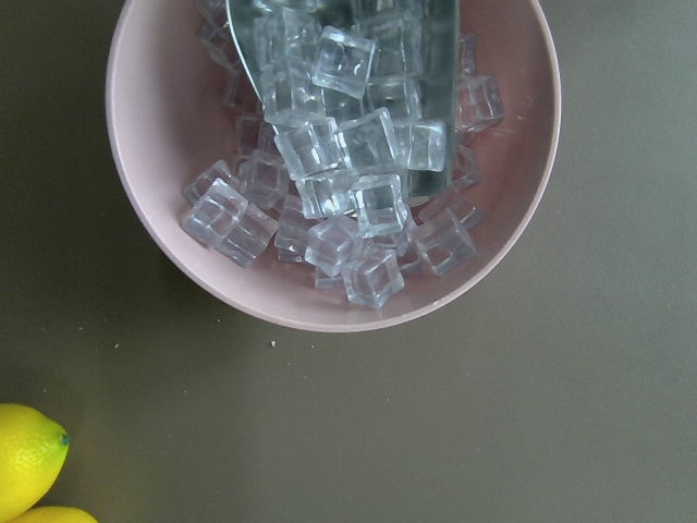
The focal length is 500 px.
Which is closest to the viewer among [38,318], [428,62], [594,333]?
[428,62]

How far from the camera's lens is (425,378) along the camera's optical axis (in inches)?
13.10

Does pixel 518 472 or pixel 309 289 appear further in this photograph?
pixel 518 472

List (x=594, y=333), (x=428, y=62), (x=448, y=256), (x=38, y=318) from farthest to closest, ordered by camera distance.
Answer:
1. (x=594, y=333)
2. (x=38, y=318)
3. (x=448, y=256)
4. (x=428, y=62)

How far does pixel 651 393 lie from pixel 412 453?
0.169 meters

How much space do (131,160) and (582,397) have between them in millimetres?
311

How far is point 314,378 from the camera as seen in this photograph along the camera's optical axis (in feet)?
1.078

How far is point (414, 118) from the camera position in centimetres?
23.1

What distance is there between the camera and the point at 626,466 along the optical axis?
346 millimetres

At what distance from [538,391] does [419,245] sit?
15.7 centimetres

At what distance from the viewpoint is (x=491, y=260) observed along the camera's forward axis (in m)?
0.231

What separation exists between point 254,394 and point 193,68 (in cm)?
20.0

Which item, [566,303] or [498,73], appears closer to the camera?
[498,73]

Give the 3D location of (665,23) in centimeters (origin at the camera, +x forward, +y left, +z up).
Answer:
(32.4, -20.5, 15.3)

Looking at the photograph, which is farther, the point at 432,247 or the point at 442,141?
the point at 432,247

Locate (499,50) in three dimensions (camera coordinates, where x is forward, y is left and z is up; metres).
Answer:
(0.255, -0.076, 0.106)

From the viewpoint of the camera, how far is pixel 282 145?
233mm

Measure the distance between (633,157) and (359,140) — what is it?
207mm

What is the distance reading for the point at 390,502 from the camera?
338mm

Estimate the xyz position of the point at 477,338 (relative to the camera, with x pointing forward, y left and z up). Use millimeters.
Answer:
(333, -84, -52)

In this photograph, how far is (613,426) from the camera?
0.343 metres

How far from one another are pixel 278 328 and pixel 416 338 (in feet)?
0.297

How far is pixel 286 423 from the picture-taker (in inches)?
12.98
